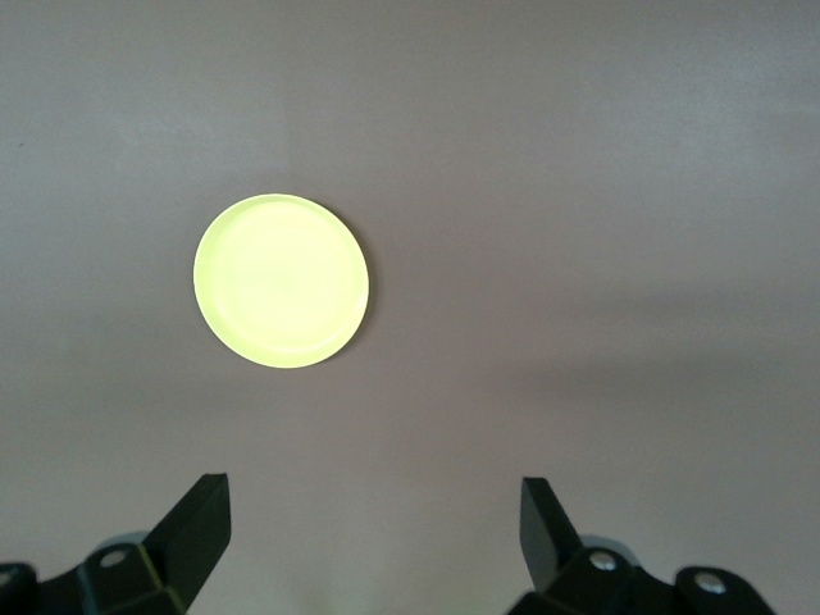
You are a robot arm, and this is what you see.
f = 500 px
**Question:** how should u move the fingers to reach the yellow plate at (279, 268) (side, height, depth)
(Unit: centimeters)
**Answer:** 12.8 left; 6.1 up; 37.6 forward

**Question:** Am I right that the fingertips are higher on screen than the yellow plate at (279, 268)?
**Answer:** no

